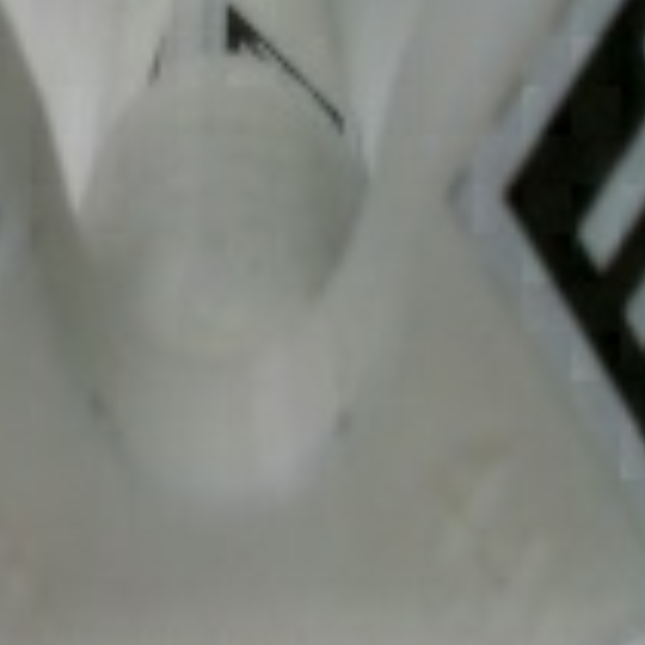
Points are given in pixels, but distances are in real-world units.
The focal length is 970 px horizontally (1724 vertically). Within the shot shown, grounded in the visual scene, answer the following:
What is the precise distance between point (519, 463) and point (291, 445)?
1.5cm

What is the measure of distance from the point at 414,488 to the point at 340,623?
0.01 metres

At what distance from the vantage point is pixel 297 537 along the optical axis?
0.218 ft

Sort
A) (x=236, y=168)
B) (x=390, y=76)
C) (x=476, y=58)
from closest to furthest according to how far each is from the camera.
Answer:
(x=476, y=58), (x=236, y=168), (x=390, y=76)

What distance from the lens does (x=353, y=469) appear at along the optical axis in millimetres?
64

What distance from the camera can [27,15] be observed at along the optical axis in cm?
16.7

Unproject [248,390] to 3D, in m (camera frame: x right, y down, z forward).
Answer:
(-0.005, 0.003, 0.069)

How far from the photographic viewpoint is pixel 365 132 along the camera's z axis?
17.9cm

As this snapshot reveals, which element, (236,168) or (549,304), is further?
(236,168)

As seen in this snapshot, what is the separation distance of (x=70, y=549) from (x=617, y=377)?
0.04 metres

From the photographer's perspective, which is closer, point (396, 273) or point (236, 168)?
point (396, 273)

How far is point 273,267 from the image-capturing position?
0.274ft

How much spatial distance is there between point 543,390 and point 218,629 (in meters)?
0.02

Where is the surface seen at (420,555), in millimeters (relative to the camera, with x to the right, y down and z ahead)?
(7, 9, 69)

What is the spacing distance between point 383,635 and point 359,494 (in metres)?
0.01

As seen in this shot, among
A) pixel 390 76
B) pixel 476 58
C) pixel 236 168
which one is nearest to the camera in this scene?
pixel 476 58

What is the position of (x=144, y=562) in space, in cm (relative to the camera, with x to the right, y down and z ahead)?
(-1.1, 0.9, 6.2)

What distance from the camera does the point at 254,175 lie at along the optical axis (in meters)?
0.09

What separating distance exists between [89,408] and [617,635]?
3.9cm

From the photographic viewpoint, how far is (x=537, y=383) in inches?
2.47

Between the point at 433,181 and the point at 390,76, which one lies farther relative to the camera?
the point at 390,76

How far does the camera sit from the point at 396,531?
6.7 cm

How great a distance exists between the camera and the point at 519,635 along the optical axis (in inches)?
2.83
